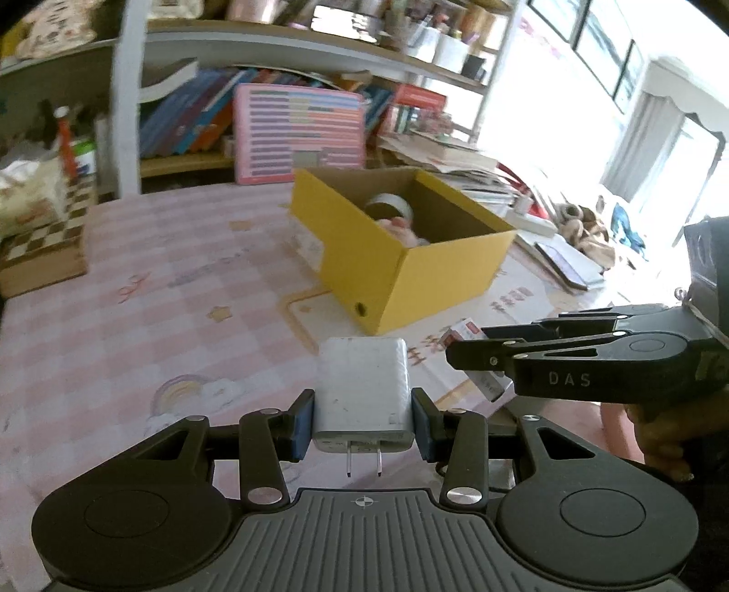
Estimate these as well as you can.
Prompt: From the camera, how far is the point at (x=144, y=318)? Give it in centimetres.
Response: 31.5

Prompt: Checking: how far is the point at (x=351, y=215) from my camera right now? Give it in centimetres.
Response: 35.5

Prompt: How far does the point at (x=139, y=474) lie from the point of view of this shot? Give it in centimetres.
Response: 5.8

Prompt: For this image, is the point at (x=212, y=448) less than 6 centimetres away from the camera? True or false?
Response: False.

